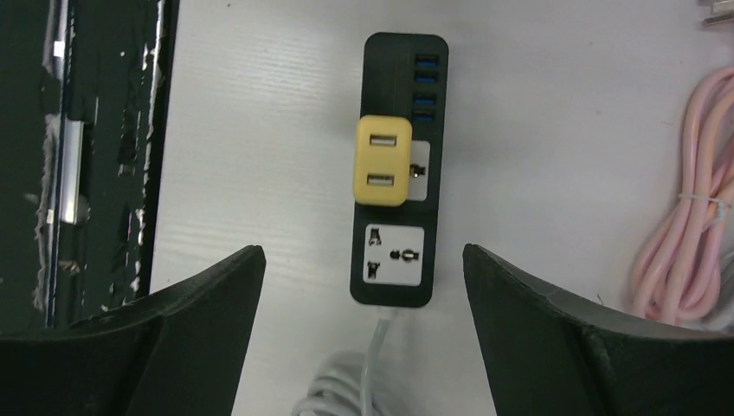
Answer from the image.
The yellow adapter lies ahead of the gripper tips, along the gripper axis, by 5 cm.
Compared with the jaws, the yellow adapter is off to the right.
